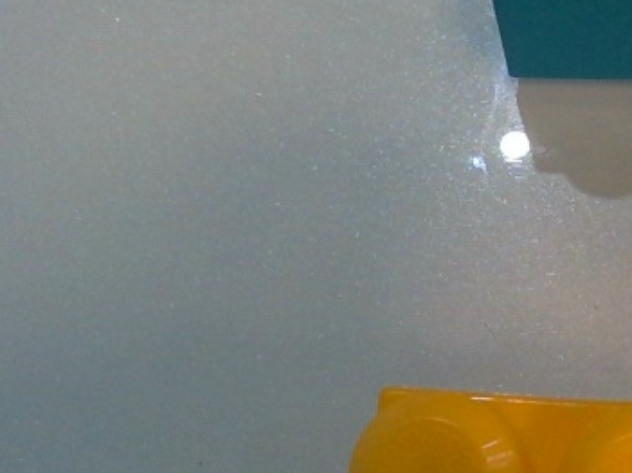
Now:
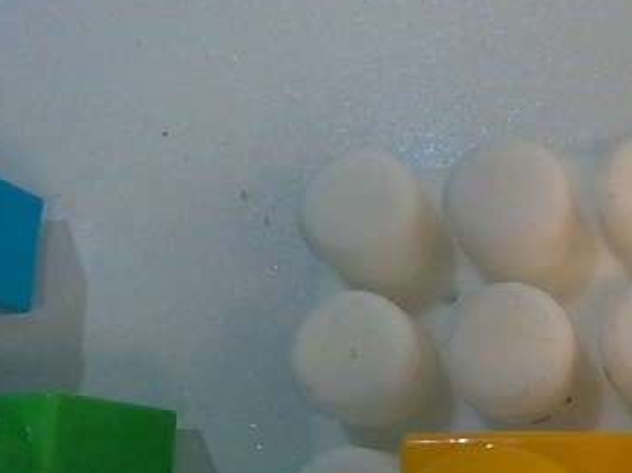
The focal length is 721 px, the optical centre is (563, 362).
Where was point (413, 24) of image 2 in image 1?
out of view
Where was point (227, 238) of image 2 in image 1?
out of view
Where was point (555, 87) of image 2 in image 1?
out of view
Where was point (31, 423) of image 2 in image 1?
out of view
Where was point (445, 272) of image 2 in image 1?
out of view
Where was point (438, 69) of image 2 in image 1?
out of view
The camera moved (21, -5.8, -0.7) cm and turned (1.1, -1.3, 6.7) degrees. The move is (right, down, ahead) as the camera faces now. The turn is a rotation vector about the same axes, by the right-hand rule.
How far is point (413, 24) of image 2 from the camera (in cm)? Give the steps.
Match in image 1: out of view, so can't triangulate
Depth ≈ 18.7 cm
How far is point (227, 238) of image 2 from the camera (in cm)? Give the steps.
Match in image 1: out of view, so can't triangulate
Depth ≈ 17.9 cm
